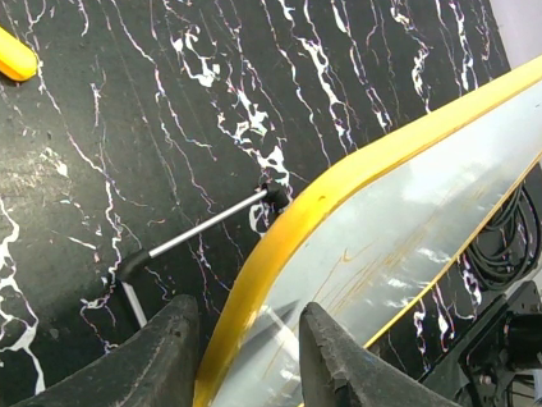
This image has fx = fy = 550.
farther from lens, the spot at 100,10 or the spot at 363,160 = The spot at 100,10
the spot at 100,15 vs the spot at 391,45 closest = The spot at 100,15
the spot at 311,243/the spot at 487,355 farther from lens = The spot at 487,355
range the spot at 391,45 to the spot at 487,355 = 34.0 cm
the spot at 182,225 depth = 37.2 cm
line length the spot at 363,160 to the spot at 100,15 = 29.9 cm
